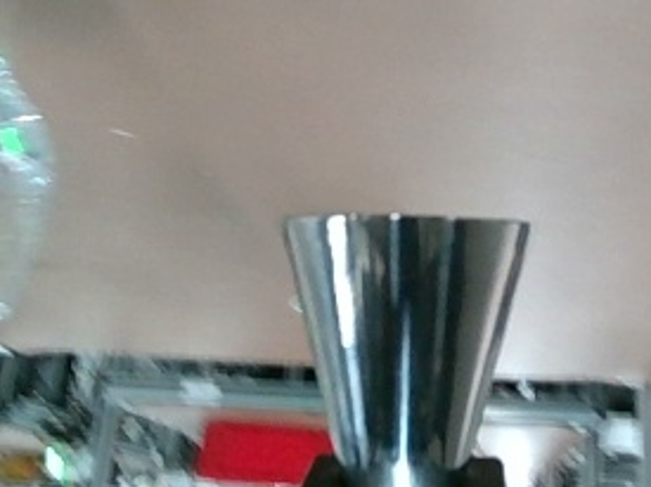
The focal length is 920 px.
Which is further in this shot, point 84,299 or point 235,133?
point 84,299

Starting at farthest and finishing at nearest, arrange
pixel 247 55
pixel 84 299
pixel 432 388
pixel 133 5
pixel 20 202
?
pixel 84 299 → pixel 247 55 → pixel 133 5 → pixel 20 202 → pixel 432 388

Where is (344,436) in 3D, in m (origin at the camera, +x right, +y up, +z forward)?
(0.003, -0.029, 0.142)

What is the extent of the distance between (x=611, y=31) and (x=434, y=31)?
4.00 inches

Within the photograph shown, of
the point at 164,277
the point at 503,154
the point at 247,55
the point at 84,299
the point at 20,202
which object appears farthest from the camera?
the point at 84,299

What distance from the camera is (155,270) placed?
1110mm

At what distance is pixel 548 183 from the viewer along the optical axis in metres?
0.726

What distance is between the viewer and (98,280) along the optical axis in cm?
117.3

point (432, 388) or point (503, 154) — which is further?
point (503, 154)

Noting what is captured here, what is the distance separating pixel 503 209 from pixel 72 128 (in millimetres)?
356

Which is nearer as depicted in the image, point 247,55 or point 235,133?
point 247,55

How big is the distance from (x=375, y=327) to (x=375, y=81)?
1.546 ft

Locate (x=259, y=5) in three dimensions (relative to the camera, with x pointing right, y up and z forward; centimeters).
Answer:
(-3.6, 13.4, 51.9)

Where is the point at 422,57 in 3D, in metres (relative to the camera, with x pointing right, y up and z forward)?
(0.060, 0.113, 0.553)

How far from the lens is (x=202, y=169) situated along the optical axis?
2.528 feet

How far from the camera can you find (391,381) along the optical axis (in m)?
0.136

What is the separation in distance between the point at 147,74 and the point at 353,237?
511 mm

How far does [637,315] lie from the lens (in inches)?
43.98

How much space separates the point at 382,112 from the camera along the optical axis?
2.077ft

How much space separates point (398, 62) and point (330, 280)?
444 mm

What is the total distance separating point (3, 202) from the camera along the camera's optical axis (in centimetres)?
42.0

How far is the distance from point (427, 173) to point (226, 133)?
16.0 cm

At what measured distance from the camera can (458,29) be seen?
0.517 meters
